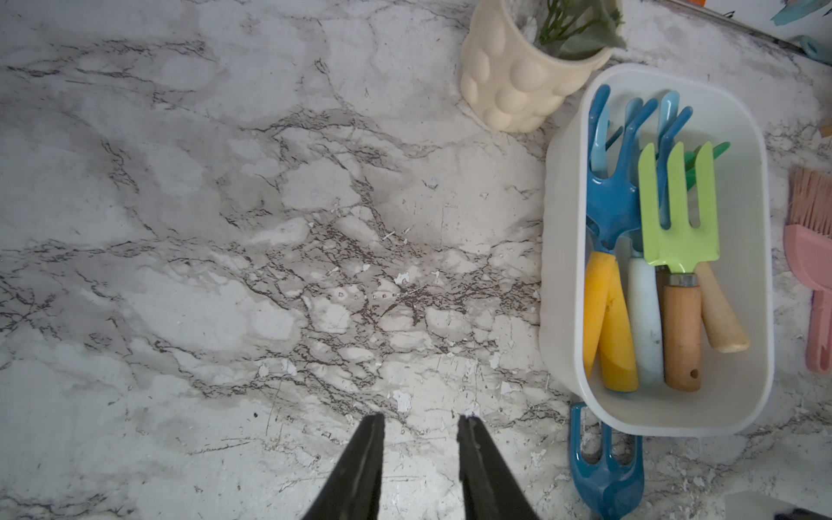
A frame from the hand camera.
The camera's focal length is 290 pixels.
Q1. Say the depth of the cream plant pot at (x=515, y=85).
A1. 20.4 cm

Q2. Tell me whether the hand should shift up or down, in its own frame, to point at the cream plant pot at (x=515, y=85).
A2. Up

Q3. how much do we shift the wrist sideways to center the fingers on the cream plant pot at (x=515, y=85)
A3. Right: 6.7 cm

